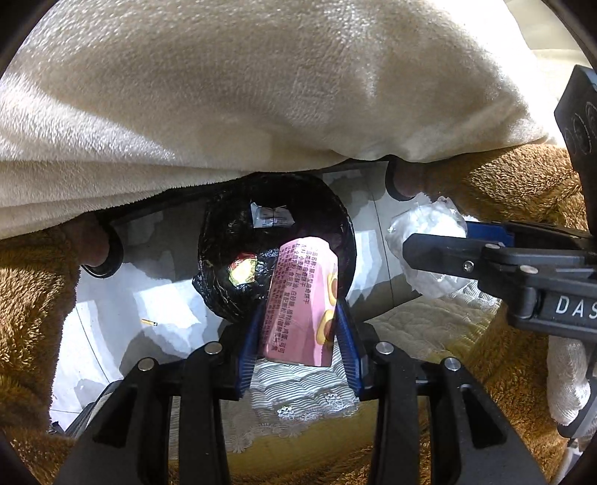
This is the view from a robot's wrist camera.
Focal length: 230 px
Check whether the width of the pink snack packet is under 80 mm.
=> Yes.
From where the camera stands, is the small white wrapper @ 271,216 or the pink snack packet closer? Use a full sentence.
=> Measured from the camera, the closer of the small white wrapper @ 271,216 and the pink snack packet is the pink snack packet.
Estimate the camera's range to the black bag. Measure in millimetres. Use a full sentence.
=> The black bag lies at roughly 408 mm from the camera.
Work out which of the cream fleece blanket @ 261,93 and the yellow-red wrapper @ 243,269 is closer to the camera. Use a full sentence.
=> Looking at the cream fleece blanket and the yellow-red wrapper @ 243,269, the camera sits closer to the cream fleece blanket.
